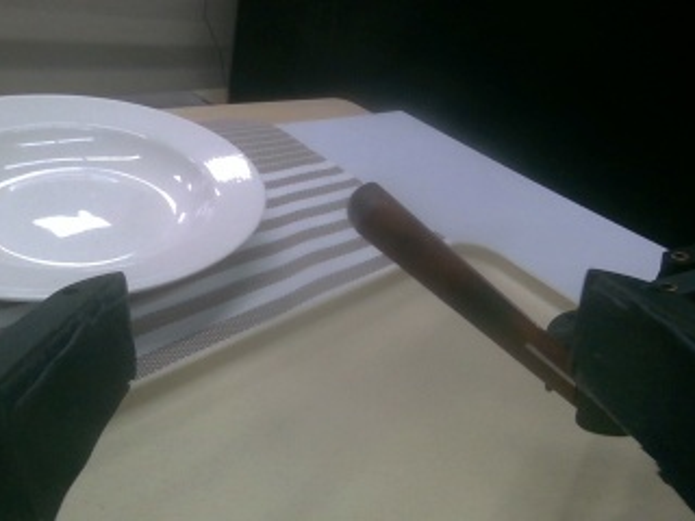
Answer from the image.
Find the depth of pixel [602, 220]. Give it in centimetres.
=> 49.2 centimetres
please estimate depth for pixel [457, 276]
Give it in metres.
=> 0.116 metres
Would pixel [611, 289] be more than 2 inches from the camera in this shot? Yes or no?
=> Yes
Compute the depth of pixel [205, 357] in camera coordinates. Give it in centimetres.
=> 20.5 centimetres
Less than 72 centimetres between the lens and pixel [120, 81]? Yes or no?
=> No
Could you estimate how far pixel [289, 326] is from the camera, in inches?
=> 9.5 inches
